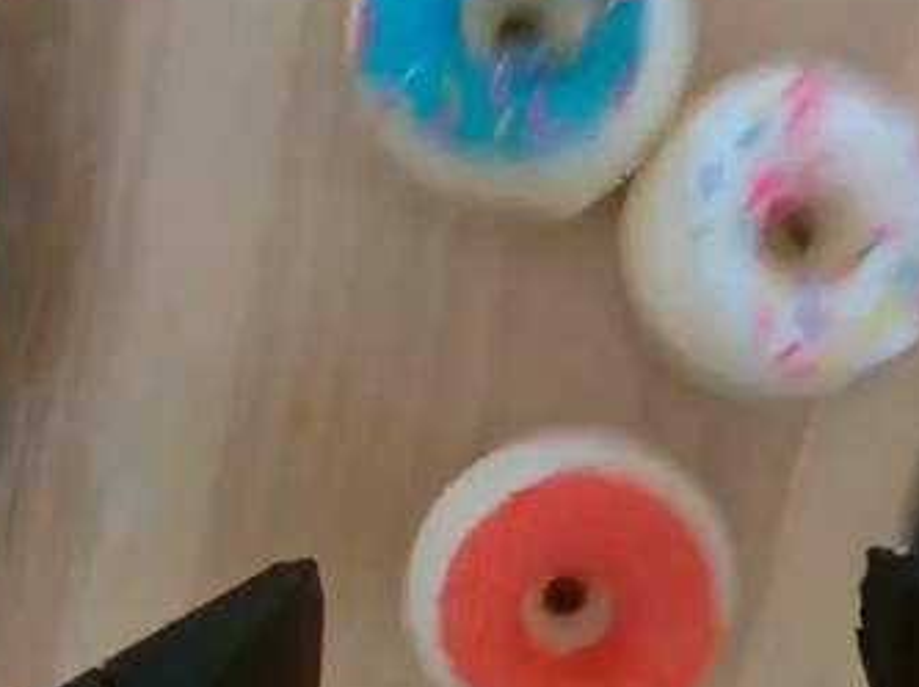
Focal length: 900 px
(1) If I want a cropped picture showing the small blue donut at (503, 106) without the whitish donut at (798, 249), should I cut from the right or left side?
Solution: right
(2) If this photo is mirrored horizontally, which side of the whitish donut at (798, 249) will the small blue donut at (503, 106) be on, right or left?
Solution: right
